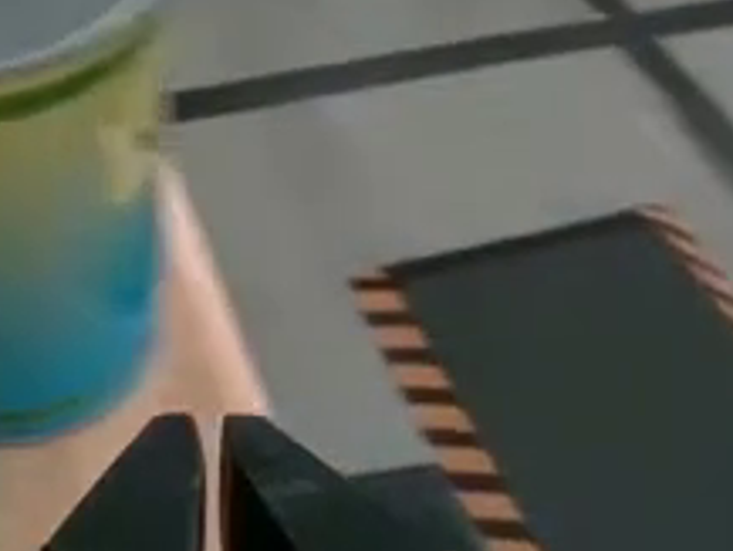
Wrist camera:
> Do you think point (72, 5) or point (312, 491) is closer to the camera?
point (312, 491)
> Do you think point (504, 468) or point (464, 8) is closer to the camera?
point (504, 468)
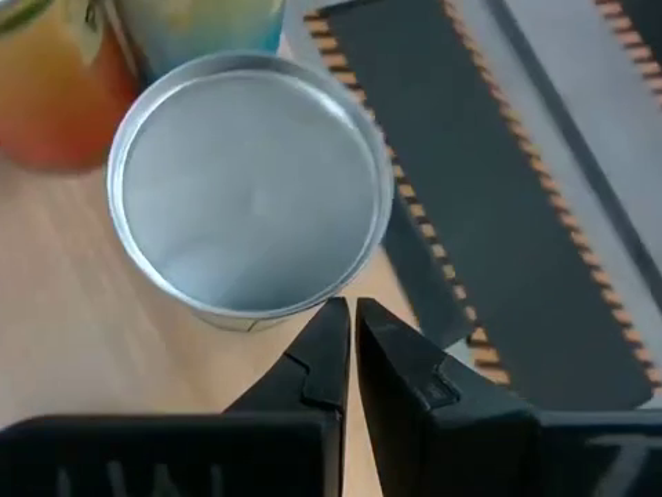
> Do you think point (242, 227) or point (504, 145) is closer to the camera?
point (242, 227)
> Do you think point (95, 21) or point (451, 84) is closer to the camera?
point (95, 21)
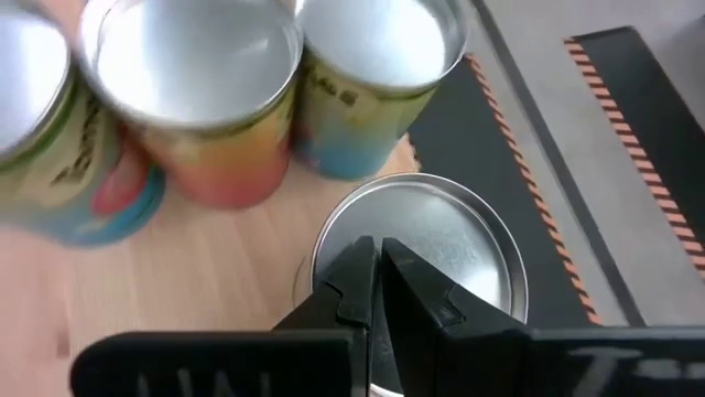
> Do you think point (643, 208) or point (267, 287) is closer to the camera?
point (267, 287)
> Do you think point (369, 212) or point (202, 181) is closer to the camera?
point (369, 212)
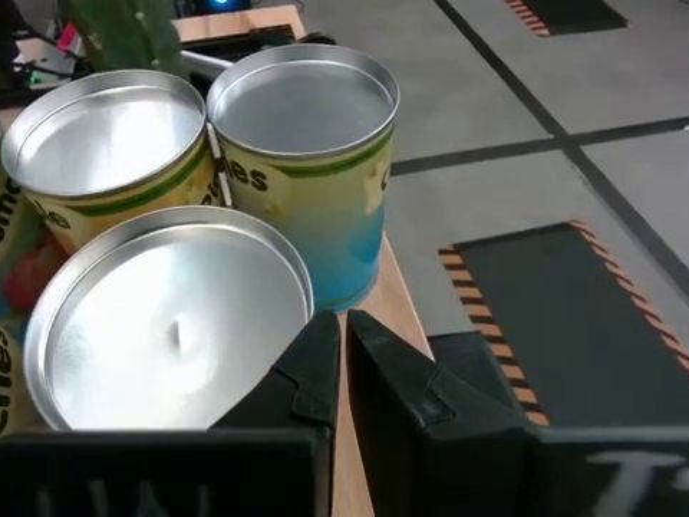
> Do you think point (656, 138) or point (302, 392) is closer to the camera?
point (302, 392)
> Do you think point (183, 241) or point (685, 152) is closer to the camera?
point (183, 241)
